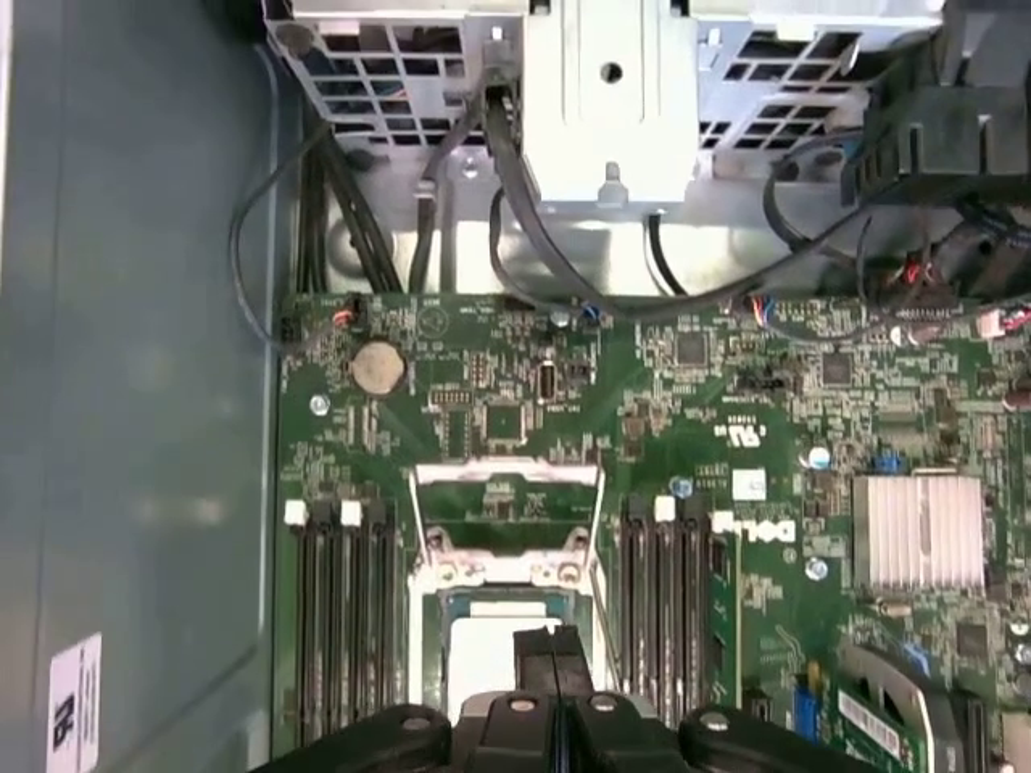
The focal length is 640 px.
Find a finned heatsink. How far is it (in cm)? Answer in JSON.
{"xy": [922, 522], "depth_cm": 24.2}
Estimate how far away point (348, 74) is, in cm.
20.8
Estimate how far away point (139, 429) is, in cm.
16.0
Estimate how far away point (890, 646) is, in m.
0.246
